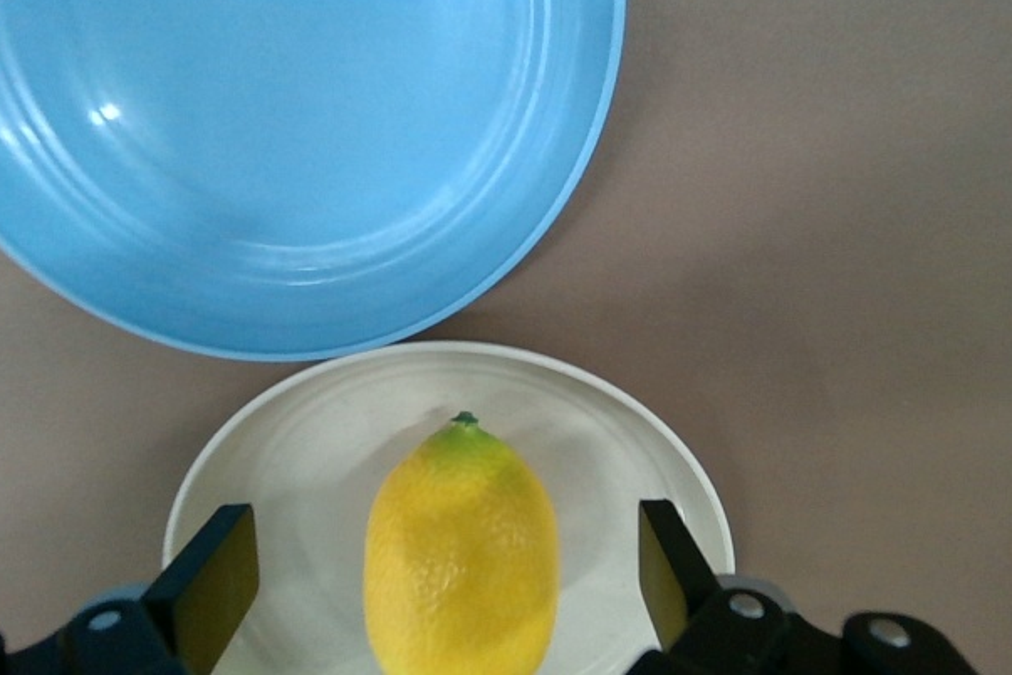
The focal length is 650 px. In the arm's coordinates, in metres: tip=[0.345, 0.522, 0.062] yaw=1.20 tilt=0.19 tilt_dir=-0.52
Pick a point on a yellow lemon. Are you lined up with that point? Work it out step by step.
Yellow lemon: pixel (464, 558)
Spot straight below the gripper: (456, 456)
Gap right in the image ≈ 0.003 m
Gap up in the image ≈ -0.018 m
Image right, in the arm's axes = (cos(yaw), sin(yaw)) = (cos(1.20), sin(1.20)) = (0.362, 0.932)
Image up, in the arm's axes = (-sin(yaw), cos(yaw)) = (-0.932, 0.362)
Move = gap right × image right + gap up × image up = 0.003 × (0.362, 0.932) + (-0.018) × (-0.932, 0.362) = (0.018, -0.004) m
Target = tip + move = (0.345, 0.522) + (0.018, -0.004) = (0.363, 0.518) m
Length of the move = √(0.018² + (-0.004)²) = 0.018 m
Lined up (within 0.02 m)? 0.018 < 0.02, so yes
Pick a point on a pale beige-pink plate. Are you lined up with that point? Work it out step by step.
Pale beige-pink plate: pixel (286, 440)
Spot straight below the gripper: (456, 456)
Gap right in the image ≈ -0.060 m
Gap up in the image ≈ -0.011 m (as if seen from straight overhead; perspective puts the point's pixel above the landing spot)
Image right, in the arm's axes = (cos(yaw), sin(yaw)) = (cos(1.20), sin(1.20)) = (0.362, 0.932)
Image up, in the arm's axes = (-sin(yaw), cos(yaw)) = (-0.932, 0.362)
Move = gap right × image right + gap up × image up = -0.060 × (0.362, 0.932) + (-0.011) × (-0.932, 0.362) = (-0.011, -0.060) m
Target = tip + move = (0.345, 0.522) + (-0.011, -0.060) = (0.334, 0.462) m
Length of the move = √((-0.011)² + (-0.060)²) = 0.061 m
Lined up (within 0.02 m)? 0.061 ≥ 0.02, so no
